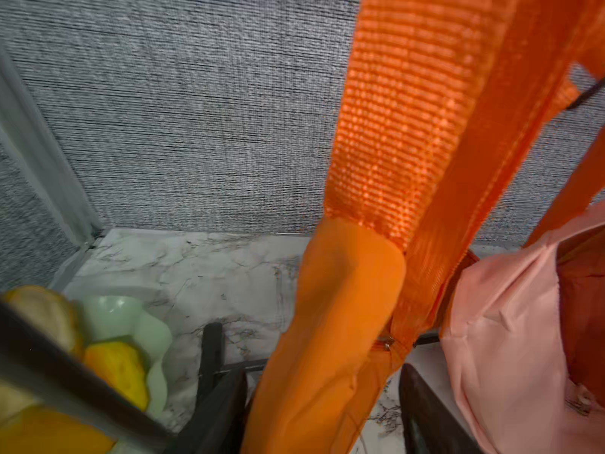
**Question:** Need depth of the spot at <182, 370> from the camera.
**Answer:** 33.9 cm

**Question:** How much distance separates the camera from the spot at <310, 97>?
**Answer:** 42.5 cm

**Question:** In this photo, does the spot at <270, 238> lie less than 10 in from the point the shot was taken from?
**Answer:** no

